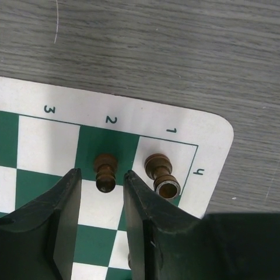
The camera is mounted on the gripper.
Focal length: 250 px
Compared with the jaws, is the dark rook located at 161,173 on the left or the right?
Right.
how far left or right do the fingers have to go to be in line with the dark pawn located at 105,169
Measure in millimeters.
Right by 3 mm.
